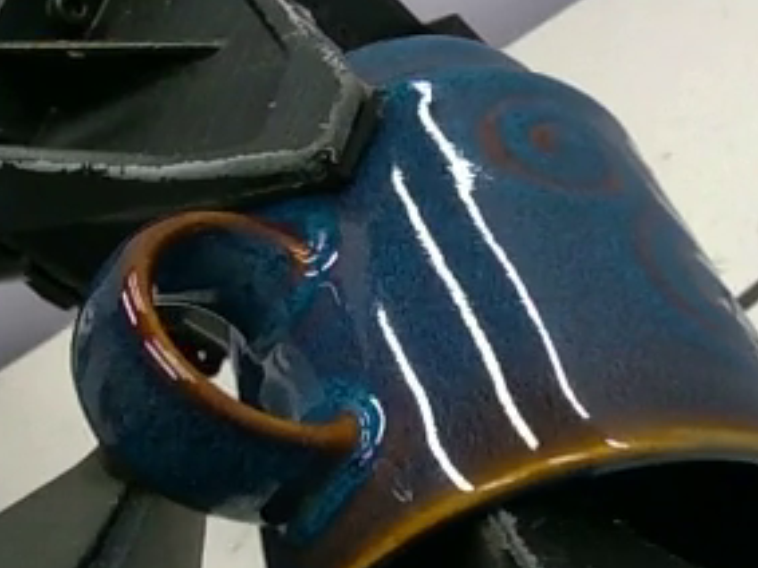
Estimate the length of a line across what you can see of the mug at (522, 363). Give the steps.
Actual size ≈ 5.7 cm
Endpoints: (262, 533), (697, 249)
Apparent size = sqrt((697 - 262)^2 + (533 - 249)^2) = 520 px
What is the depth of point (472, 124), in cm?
11.8
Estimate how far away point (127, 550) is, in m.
0.09
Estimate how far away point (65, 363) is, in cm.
73.0
